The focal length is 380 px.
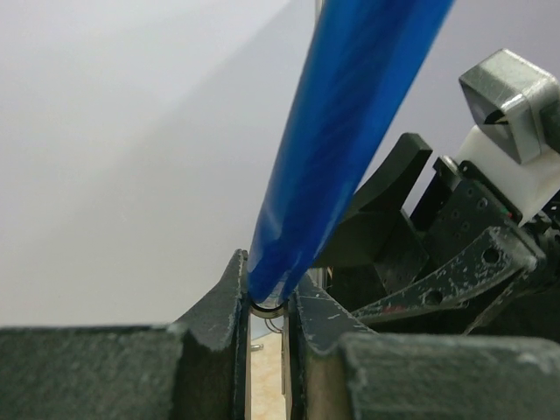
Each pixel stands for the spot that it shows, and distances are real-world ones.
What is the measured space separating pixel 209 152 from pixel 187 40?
22.3 cm

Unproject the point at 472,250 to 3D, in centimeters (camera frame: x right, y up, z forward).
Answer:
(9.2, -1.9, 18.3)

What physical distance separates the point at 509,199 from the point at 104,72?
2.112ft

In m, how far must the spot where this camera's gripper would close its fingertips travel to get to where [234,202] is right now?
0.709

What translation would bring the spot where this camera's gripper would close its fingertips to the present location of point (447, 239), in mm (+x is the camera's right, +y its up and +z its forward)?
(99, 3, 66)

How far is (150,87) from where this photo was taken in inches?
27.24

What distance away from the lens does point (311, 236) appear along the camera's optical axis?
0.075 meters

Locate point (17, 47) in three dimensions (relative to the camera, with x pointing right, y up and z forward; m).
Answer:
(-0.387, 0.240, 0.542)

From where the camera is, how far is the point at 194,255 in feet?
2.564

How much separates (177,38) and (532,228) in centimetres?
70.2

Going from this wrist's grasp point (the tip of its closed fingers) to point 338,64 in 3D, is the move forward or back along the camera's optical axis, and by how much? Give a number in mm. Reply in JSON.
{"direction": "back", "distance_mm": 98}

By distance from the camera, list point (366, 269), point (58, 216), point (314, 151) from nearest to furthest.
1. point (314, 151)
2. point (366, 269)
3. point (58, 216)

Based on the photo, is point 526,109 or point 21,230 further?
point 21,230

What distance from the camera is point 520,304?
0.562m

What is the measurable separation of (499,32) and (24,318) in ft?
3.252

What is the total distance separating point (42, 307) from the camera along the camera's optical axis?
1.912 ft

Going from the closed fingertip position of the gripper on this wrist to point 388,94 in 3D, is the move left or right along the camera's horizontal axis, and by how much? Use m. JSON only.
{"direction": "right", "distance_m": 0.020}

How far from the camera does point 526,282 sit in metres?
0.173

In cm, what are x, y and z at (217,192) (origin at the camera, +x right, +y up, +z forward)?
(-13.5, 3.9, 81.3)

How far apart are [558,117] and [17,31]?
0.671 metres

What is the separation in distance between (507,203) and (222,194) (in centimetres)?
67.2

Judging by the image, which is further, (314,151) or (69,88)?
(69,88)

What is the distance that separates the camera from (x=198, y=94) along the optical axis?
764mm

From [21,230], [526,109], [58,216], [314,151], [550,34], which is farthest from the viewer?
[550,34]

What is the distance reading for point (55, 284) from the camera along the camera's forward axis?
0.595 meters

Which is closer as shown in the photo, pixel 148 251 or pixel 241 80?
pixel 148 251

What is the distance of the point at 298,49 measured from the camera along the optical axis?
0.967 metres
